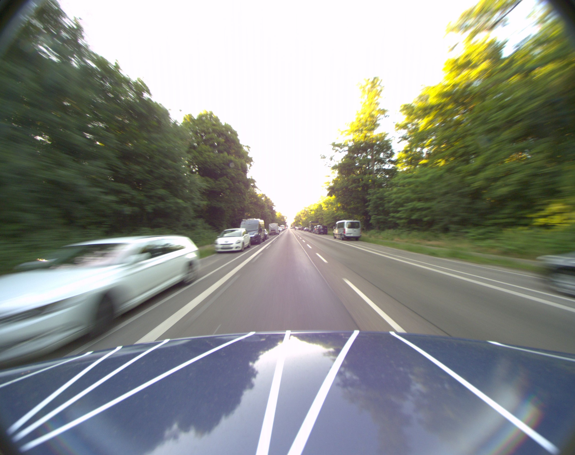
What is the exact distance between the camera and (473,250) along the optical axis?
13.0 m

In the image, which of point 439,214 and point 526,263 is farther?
point 439,214

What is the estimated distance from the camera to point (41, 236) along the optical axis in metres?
8.64

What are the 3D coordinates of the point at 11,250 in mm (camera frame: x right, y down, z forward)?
(-9981, 737, 7284)

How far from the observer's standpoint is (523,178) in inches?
426

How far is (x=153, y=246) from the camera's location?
4.70 m

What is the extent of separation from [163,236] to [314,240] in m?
15.0

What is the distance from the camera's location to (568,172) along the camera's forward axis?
9826 mm

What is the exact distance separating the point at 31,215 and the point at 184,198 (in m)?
9.56

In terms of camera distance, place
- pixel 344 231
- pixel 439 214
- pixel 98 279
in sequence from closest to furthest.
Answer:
pixel 98 279
pixel 439 214
pixel 344 231

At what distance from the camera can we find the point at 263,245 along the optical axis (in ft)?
61.2

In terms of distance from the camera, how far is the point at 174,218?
20.2 metres

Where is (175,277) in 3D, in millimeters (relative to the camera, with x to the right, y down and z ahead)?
(-2828, 1196, 5035)

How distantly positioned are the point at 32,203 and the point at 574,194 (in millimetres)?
23466

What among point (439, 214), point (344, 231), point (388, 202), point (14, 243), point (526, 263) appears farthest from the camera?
point (388, 202)

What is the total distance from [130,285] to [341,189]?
1329 inches

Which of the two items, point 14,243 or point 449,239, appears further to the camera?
point 449,239

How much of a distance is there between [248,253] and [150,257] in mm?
9186

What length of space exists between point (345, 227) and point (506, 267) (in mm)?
14478

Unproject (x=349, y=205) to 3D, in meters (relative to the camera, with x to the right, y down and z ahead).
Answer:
(10.13, -3.99, 33.90)

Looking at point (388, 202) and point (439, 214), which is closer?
point (439, 214)

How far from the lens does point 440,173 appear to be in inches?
686

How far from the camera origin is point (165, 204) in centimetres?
1582
